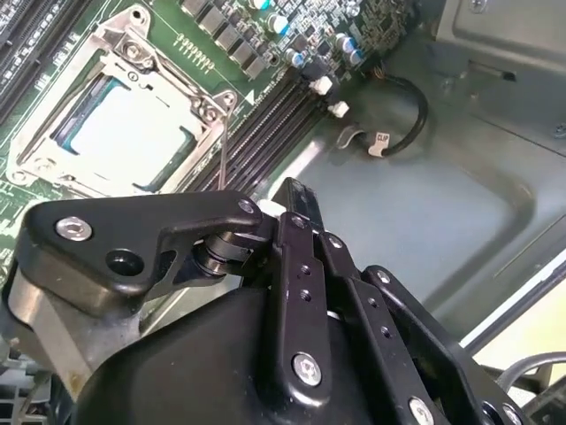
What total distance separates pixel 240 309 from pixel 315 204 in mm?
76

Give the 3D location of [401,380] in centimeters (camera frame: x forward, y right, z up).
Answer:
(7.0, 2.4, -3.4)

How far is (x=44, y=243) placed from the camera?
2.45 inches

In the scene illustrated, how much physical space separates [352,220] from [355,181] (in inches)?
0.97

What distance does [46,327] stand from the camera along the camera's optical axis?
6.6 cm

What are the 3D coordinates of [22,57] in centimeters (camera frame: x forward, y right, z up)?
(14.1, -10.6, 6.3)

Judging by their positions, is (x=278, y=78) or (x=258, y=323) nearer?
(x=258, y=323)

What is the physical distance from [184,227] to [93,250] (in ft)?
0.081

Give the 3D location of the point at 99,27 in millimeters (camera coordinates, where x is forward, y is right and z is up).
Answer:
(147, -78, 78)

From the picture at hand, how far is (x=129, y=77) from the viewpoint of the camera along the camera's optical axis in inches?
6.13

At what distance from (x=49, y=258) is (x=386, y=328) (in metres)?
0.074

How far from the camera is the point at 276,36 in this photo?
182 millimetres

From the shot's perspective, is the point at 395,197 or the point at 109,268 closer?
the point at 109,268

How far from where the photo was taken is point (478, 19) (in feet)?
0.476

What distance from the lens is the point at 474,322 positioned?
0.414 feet

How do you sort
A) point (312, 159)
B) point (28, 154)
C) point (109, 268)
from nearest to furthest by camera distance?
1. point (109, 268)
2. point (28, 154)
3. point (312, 159)

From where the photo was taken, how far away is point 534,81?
137 mm

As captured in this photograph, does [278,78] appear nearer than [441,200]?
No

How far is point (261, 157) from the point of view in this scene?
0.719ft

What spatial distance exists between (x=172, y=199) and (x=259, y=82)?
0.120 meters

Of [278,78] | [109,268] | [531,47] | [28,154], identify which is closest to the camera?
[109,268]

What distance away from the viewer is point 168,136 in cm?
18.0

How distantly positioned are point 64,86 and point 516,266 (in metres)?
0.199
